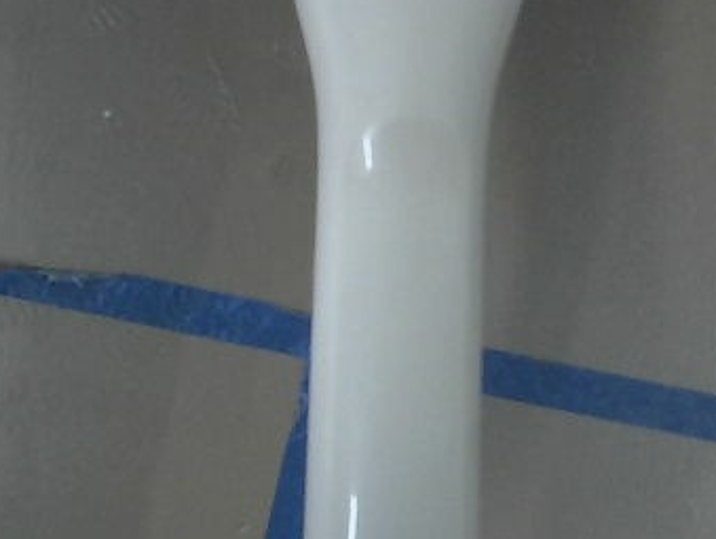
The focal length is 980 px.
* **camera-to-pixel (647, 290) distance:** 19.7 cm
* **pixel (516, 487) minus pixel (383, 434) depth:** 7.5 cm
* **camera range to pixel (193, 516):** 20.5 cm
